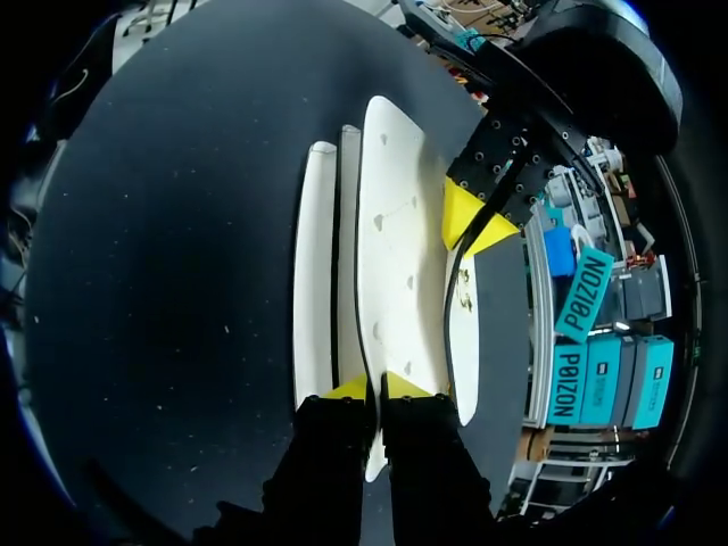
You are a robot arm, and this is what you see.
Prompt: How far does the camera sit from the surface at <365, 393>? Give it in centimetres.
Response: 9.0

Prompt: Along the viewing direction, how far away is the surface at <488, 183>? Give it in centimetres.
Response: 11.1

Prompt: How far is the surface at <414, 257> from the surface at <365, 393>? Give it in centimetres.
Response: 7.5

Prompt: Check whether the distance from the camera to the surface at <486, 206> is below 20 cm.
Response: yep

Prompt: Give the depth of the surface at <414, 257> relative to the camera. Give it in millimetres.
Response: 130

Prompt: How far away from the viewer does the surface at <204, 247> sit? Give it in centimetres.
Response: 10.4

